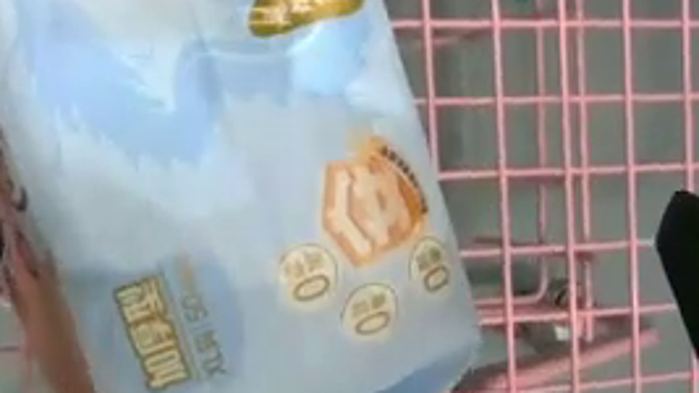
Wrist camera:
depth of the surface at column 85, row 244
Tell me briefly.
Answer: About 13.8 cm.
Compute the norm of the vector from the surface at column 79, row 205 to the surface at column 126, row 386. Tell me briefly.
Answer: Around 3.1 cm.
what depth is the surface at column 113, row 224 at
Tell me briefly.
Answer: Close to 13.9 cm.
